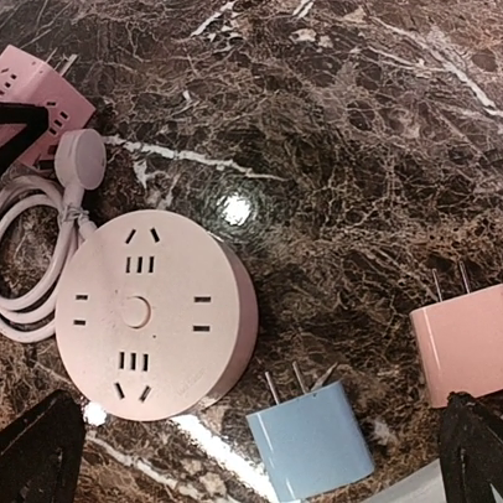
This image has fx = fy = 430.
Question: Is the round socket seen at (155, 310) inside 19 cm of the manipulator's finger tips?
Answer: Yes.

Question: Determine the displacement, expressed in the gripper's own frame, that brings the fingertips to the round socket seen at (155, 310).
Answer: Left by 4.8 cm / down by 3.3 cm / forward by 8.3 cm.

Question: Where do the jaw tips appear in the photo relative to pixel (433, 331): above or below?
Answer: Below.

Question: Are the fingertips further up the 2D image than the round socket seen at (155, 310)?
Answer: No.

